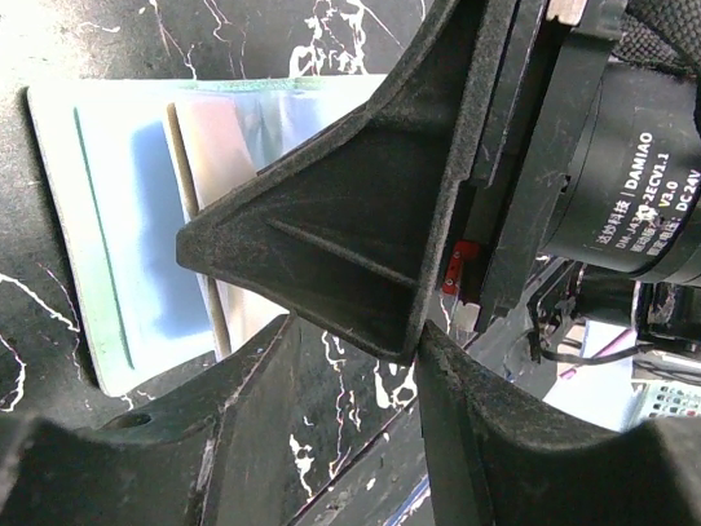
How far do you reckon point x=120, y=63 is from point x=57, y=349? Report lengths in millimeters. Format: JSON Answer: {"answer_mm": 97}
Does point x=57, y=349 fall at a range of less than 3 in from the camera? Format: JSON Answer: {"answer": false}
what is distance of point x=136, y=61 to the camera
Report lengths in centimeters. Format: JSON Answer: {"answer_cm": 17.3}
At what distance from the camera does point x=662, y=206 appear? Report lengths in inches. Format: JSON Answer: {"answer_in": 4.9}
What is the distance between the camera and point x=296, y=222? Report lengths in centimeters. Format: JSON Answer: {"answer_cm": 13.8}
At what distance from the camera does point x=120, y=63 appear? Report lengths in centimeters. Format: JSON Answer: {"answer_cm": 17.0}
